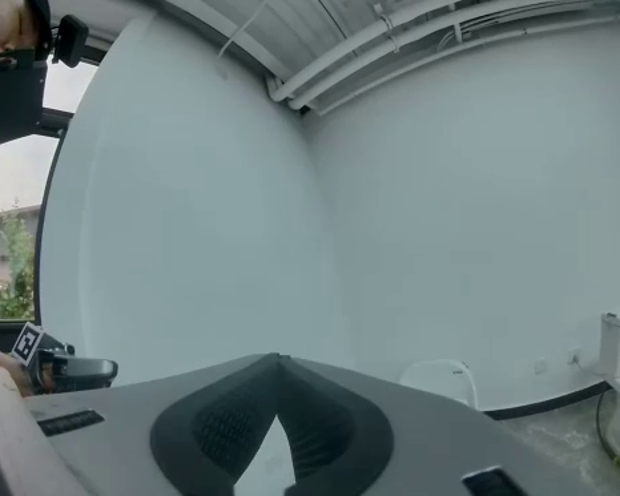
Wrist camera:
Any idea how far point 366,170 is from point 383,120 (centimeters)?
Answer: 72.2 centimeters.
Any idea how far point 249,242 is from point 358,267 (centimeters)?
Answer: 138.9 centimeters.
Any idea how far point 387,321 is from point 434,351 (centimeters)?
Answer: 52.9 centimeters.
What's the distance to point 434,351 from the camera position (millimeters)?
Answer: 1629 millimeters.
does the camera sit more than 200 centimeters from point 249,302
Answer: Nope.
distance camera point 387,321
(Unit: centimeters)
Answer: 192.3 centimeters.
